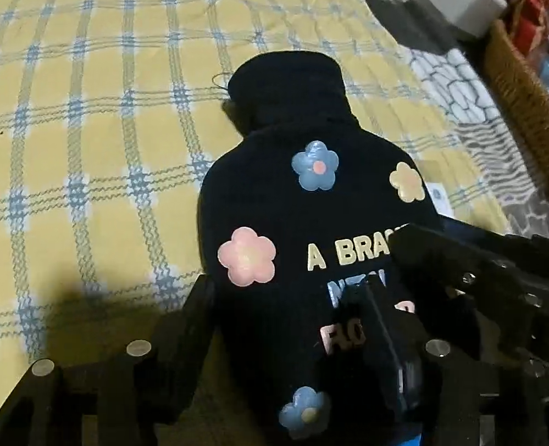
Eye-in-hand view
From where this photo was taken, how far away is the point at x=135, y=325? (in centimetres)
11.6 cm
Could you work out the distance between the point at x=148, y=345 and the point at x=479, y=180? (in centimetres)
25.0 cm
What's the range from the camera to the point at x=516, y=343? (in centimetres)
7.5 cm
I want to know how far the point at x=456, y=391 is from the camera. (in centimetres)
5.9 cm
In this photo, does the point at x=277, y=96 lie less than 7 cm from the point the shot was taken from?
No
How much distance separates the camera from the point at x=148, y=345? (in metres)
0.079 m
